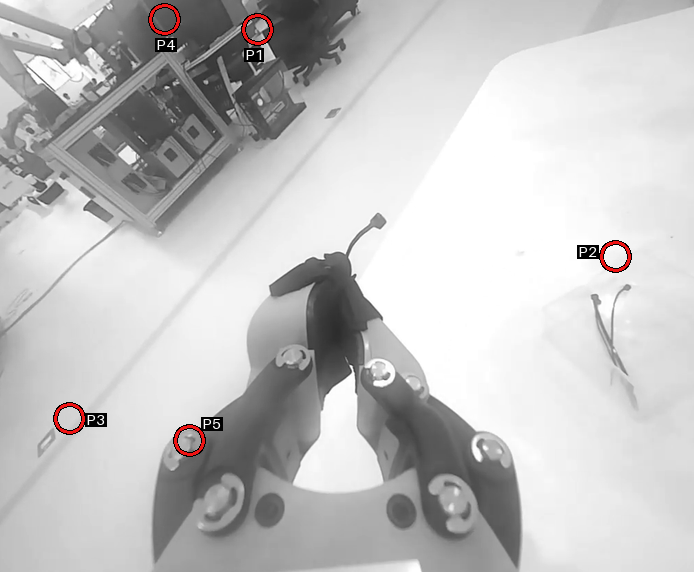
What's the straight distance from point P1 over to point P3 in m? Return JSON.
{"result_m": 3.73}
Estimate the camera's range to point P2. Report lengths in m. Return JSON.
{"result_m": 0.31}
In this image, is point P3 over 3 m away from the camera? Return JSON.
{"result": false}
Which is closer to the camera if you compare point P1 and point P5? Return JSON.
{"result": "point P5"}
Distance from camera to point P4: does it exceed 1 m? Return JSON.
{"result": true}
